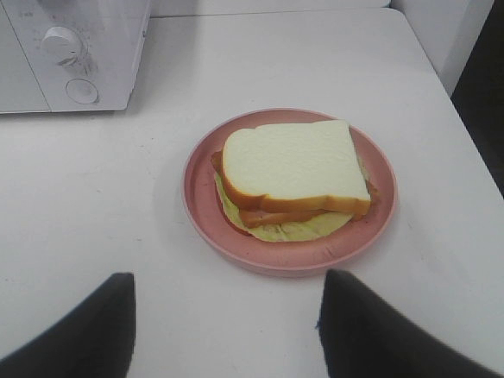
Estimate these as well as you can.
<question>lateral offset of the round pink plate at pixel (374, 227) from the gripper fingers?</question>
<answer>14.3 cm to the right</answer>
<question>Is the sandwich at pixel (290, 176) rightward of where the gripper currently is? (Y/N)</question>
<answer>Y</answer>
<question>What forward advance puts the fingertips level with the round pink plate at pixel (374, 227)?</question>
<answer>approximately 26.2 cm</answer>
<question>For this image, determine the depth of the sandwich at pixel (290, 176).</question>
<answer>approximately 39.9 cm</answer>
